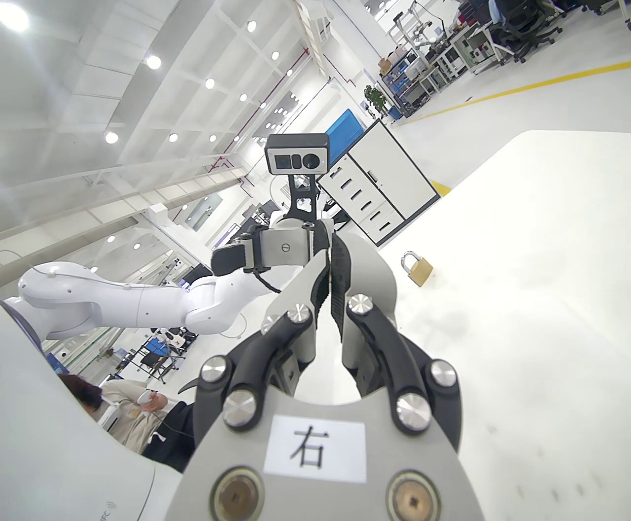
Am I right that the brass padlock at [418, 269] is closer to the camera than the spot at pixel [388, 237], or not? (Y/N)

Y

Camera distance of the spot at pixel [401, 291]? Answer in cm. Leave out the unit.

45.6

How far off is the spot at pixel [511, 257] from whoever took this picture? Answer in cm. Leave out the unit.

31.2

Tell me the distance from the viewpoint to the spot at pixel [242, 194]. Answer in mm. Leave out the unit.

6102

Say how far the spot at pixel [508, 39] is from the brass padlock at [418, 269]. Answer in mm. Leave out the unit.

5254

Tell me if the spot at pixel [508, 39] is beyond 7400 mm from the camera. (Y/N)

N

